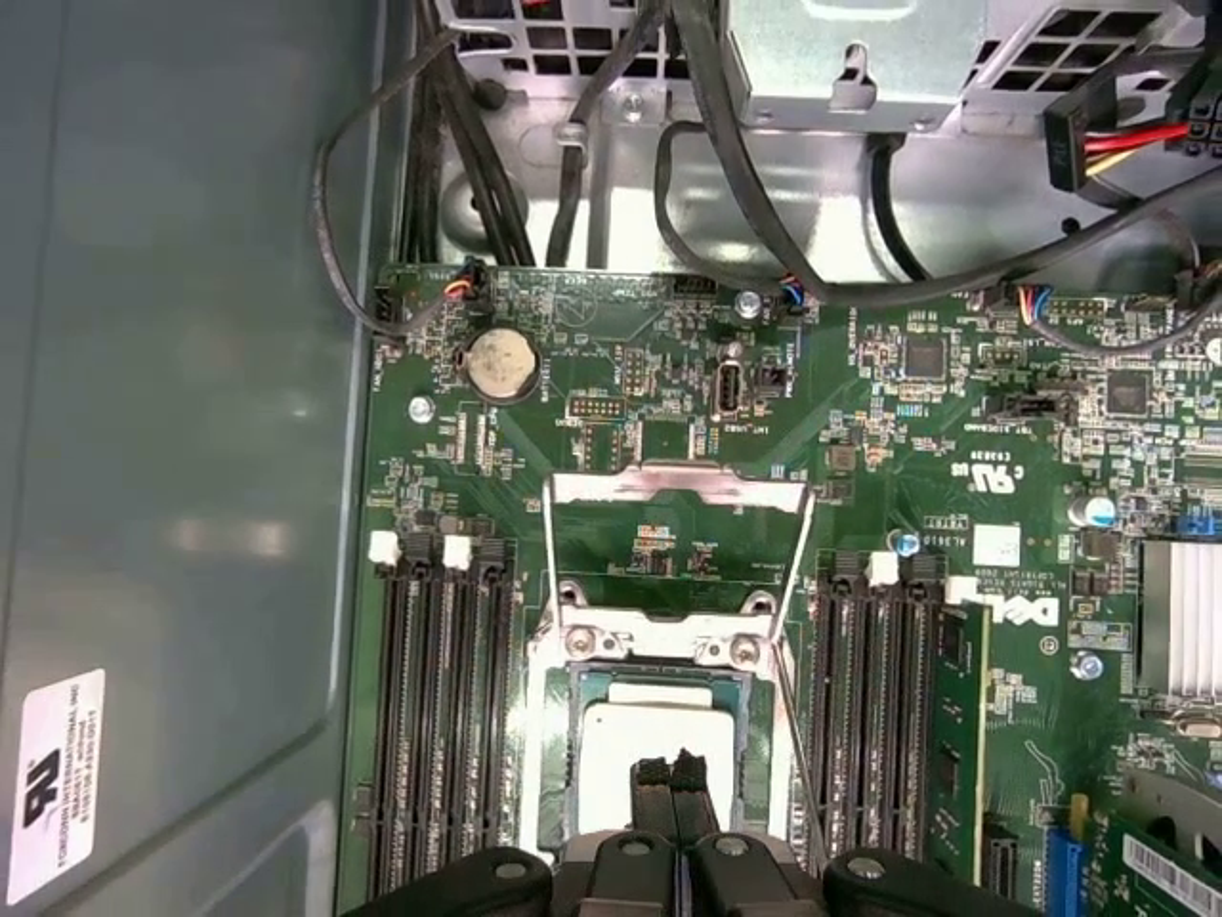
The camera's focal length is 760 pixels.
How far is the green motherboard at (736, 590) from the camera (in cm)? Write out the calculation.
Actual size ≈ 22.7 cm
Edges: (357, 588), (1146, 593)
Size in pixels = √((1146 - 357)² + (593 - 588)²) = 789 px
Distance = focal length × actual size / size in pixels = 760 × 22.7 / 789 = 21.9 cm
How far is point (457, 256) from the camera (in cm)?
24.4
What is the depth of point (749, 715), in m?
0.21
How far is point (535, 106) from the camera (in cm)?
24.6
